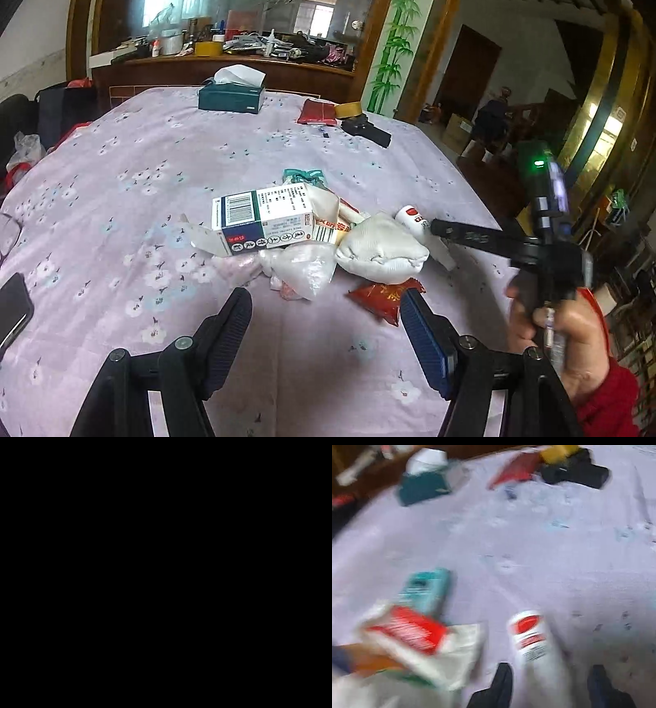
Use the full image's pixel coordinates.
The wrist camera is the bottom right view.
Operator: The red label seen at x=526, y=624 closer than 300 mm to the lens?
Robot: yes
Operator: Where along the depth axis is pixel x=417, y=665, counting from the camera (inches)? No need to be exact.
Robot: 7 in
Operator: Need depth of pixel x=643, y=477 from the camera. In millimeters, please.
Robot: 322 mm
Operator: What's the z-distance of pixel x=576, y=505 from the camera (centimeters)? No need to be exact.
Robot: 31 cm
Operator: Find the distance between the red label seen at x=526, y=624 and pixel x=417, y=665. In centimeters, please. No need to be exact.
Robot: 9 cm
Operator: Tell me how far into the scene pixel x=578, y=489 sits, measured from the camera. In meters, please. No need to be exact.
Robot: 0.35 m
